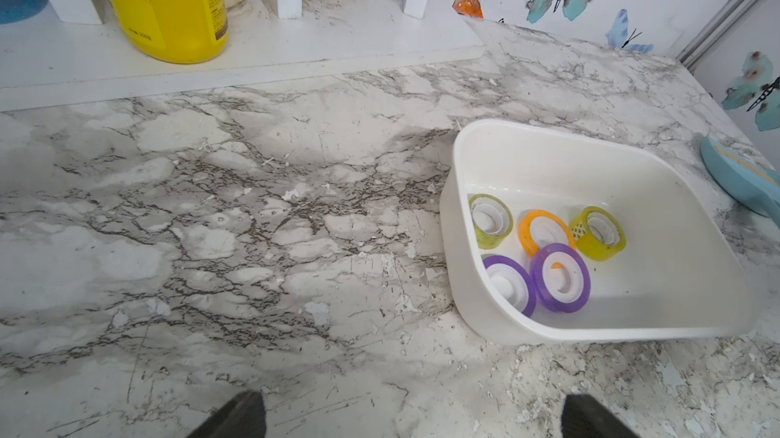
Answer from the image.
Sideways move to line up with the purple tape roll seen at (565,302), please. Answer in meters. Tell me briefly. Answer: Looks like 0.123m to the right.
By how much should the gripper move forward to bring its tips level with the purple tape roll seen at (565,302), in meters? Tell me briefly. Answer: Still 0.142m.
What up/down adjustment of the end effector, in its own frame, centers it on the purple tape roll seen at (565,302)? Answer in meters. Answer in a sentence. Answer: Go 0.078m down.
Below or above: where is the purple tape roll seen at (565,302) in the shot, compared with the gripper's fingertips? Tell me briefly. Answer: The purple tape roll seen at (565,302) appears above the gripper's fingertips in the shot.
